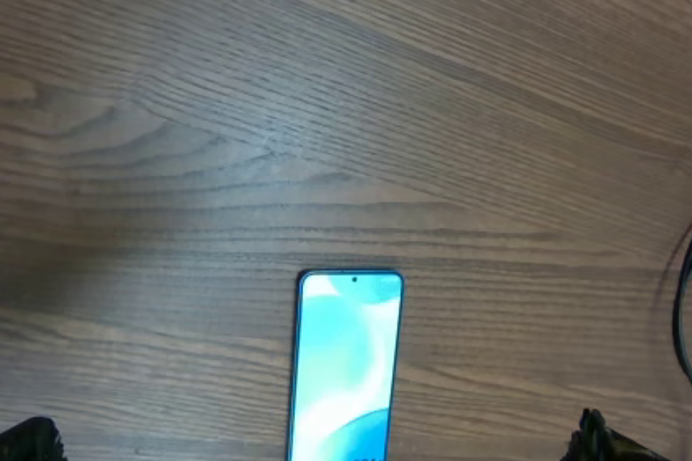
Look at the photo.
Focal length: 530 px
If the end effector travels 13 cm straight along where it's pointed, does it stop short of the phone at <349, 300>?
yes
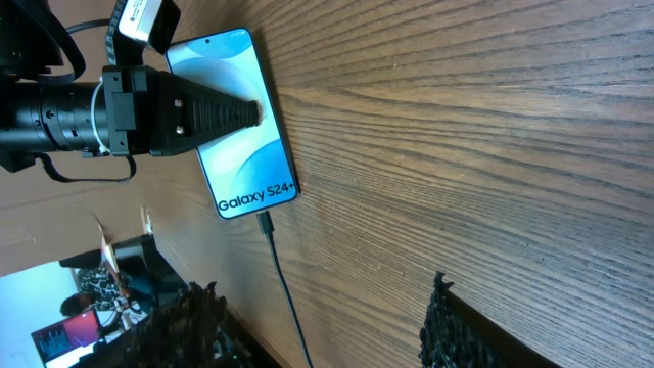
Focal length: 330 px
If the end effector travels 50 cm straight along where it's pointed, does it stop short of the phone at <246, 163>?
no
